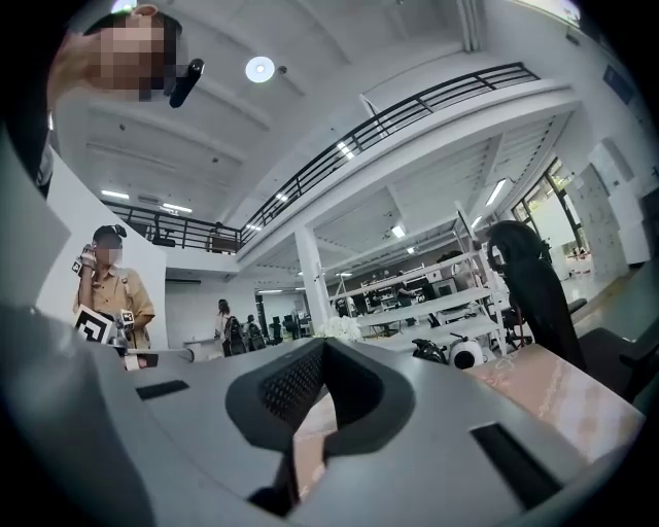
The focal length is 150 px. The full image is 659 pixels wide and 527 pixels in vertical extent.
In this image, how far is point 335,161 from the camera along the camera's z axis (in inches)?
95.05

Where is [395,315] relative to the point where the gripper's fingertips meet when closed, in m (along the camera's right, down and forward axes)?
(0.836, 0.614, 1.660)

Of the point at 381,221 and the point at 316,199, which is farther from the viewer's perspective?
the point at 381,221

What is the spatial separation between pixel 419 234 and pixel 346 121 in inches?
168.29

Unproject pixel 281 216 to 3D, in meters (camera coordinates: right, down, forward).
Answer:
(-0.846, -0.808, 2.686)

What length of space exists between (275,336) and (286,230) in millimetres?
4078

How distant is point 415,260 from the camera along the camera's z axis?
4.971 meters

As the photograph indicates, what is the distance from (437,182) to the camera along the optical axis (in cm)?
222.5

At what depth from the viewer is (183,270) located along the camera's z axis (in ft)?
9.758

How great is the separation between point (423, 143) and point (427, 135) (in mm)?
140

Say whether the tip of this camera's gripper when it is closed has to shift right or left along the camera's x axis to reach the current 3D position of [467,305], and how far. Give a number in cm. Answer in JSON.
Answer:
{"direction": "right", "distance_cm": 195.1}

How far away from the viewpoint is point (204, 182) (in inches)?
177.25

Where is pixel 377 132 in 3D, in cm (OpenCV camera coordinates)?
(78.7, -207.9, 201.5)

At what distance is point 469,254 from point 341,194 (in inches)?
66.99

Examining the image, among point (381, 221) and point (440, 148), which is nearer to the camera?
point (440, 148)

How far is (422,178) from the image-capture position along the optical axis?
210.6 centimetres

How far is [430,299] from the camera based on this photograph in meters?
2.087

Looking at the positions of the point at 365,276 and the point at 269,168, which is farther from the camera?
the point at 365,276

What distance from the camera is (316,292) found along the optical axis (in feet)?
7.034

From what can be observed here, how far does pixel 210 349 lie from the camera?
3.286 meters

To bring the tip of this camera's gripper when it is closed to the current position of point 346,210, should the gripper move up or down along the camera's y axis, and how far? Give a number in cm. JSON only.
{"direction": "up", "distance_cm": 96.8}

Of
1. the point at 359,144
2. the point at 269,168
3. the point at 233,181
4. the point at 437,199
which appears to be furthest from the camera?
the point at 233,181

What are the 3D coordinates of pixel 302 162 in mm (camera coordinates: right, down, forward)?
(-897, -3401, 4756)

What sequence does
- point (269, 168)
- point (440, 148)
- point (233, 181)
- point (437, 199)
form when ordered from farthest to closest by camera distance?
point (233, 181)
point (269, 168)
point (437, 199)
point (440, 148)

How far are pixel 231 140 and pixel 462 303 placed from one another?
641.2 cm

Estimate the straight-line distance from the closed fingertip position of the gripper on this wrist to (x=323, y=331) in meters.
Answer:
0.362

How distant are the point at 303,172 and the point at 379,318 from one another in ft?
9.571
